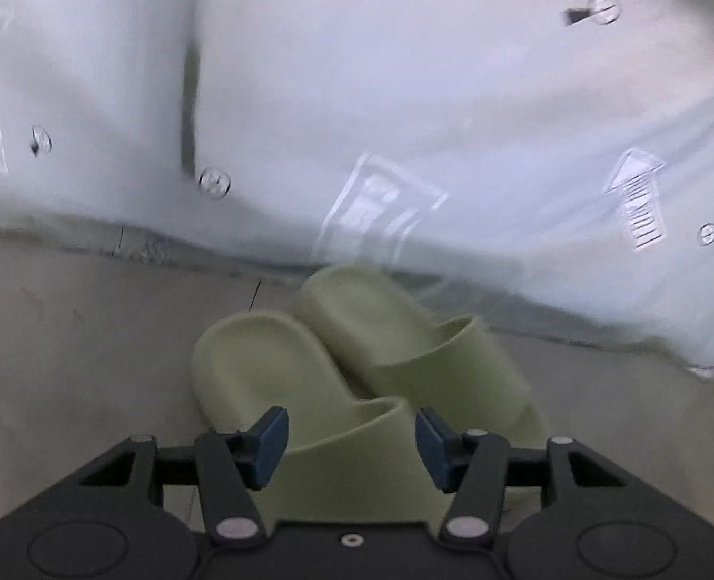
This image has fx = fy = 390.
Input: How far does the camera sit from the surface at (304,19) in millimetres? No need to be exact.
Output: About 237 millimeters
Input: How far back from the lens is the surface at (623,131) in millimetres? No need to be exact.
Output: About 267 millimeters
Input: For this photo, is the surface at (264,116) or the surface at (439,9) closer to the camera?
Output: The surface at (439,9)
Input: Where along the depth axis is the surface at (642,270), counting from the camera in millimetres? No need to be exact.
Output: About 358 millimeters
Input: How far does the surface at (569,405) lie from the point of view of this shot in millimetres? No need to be exact.
Output: About 263 millimeters
Input: Kindly provide the distance between the surface at (439,9) and the surface at (304,19). Measure in millimetres. No need to be exact.
Output: About 98 millimeters
Input: depth of the surface at (676,287)
Measure in millimetres. No need to be exact.
Output: About 364 millimeters
